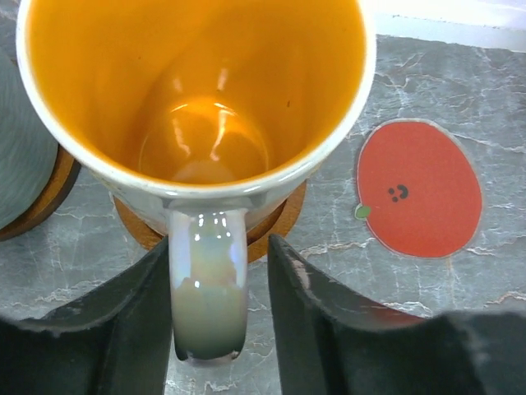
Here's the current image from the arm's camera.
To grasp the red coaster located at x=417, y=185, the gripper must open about 78 mm.
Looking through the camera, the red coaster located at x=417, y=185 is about 216 mm away.
